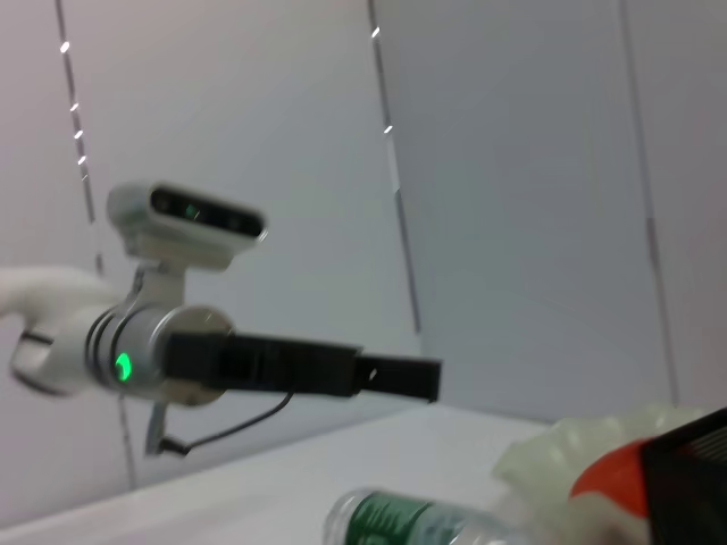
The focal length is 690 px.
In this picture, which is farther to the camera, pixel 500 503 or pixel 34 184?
pixel 34 184

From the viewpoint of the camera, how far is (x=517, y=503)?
569 millimetres

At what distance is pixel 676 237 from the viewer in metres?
0.61

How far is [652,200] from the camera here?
62.6 cm

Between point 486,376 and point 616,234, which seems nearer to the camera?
point 616,234

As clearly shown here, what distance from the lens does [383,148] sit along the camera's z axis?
972 millimetres

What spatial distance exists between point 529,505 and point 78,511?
0.53m

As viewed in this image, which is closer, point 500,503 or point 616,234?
point 500,503

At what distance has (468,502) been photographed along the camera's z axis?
58.9cm

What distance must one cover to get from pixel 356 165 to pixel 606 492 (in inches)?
24.61

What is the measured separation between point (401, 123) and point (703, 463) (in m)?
0.72

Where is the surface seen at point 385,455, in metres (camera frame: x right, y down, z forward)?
(0.016, 0.203, 0.770)

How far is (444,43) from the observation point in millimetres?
841

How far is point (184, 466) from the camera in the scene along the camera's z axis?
0.85 meters

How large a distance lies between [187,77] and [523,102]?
1.361 feet

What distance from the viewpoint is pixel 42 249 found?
793 millimetres

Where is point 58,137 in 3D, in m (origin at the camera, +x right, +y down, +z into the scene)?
(-0.361, -0.157, 0.803)
